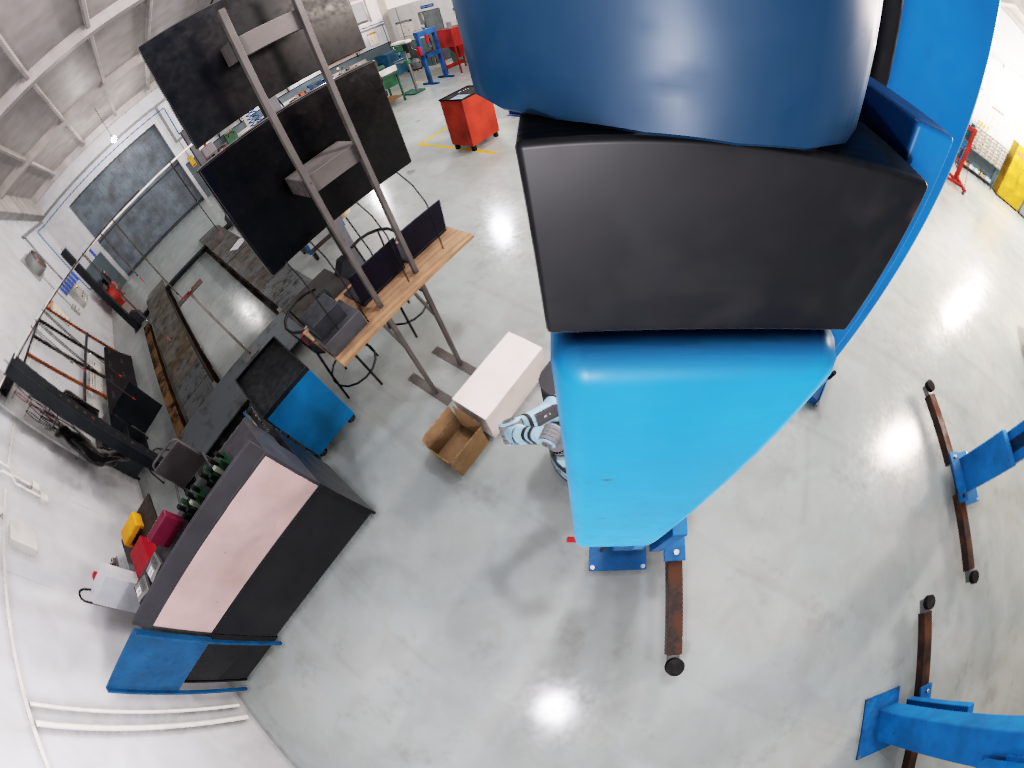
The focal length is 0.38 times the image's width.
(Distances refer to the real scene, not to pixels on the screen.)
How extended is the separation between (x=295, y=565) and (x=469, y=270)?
3.004m

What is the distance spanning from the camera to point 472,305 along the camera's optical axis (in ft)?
11.454

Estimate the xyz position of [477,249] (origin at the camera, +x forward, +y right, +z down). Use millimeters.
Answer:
(3904, -358, -1397)

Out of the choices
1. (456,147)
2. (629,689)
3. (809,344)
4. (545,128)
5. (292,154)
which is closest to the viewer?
(545,128)

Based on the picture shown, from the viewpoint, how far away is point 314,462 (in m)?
2.475

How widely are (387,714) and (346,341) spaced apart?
7.971 ft

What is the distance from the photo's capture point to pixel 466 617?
216.6 cm

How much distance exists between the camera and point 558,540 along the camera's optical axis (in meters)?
2.341

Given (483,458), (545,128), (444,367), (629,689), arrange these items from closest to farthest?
(545,128) < (629,689) < (483,458) < (444,367)

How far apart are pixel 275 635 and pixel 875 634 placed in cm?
436.0

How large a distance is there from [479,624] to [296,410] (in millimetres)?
1894

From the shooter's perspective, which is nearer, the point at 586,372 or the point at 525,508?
the point at 586,372

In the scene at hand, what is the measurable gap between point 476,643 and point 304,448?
6.188 feet

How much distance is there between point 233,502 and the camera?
5.024 feet

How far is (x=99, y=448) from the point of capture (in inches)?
102.60

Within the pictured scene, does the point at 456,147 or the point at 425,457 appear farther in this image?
the point at 456,147

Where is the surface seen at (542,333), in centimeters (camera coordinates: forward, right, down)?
(319.4, 25.0, -41.4)

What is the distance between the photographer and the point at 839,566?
1.807m

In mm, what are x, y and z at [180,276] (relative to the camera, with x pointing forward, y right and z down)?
(5444, -6373, -2067)

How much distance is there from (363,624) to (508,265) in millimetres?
3318

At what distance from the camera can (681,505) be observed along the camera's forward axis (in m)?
0.404

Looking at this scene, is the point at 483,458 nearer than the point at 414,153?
Yes

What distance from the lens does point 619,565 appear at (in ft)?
7.136
